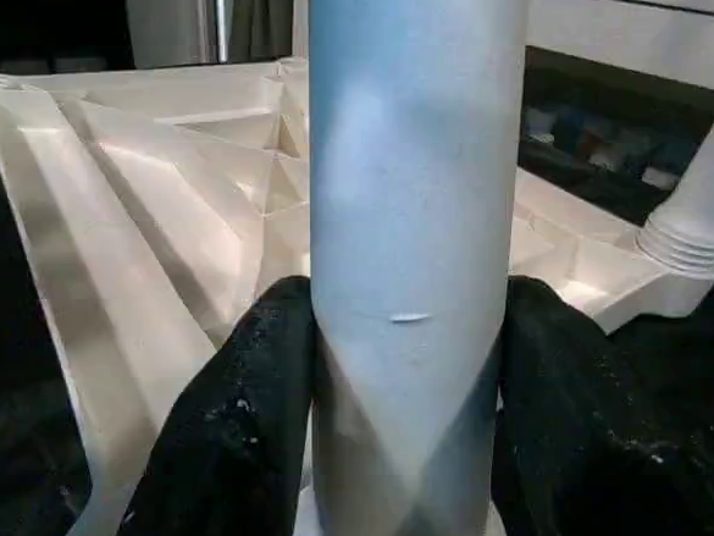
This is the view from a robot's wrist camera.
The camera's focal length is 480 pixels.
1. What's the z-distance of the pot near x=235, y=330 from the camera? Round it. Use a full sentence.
I don't see the pot anywhere in the frame.
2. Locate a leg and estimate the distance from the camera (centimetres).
x=410, y=213, 8 cm
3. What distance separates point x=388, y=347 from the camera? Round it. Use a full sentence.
Judging by eye, point x=388, y=347 is 8 cm from the camera.
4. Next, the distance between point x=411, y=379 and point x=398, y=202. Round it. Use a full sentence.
The estimated distance from point x=398, y=202 to point x=411, y=379 is 3 cm.
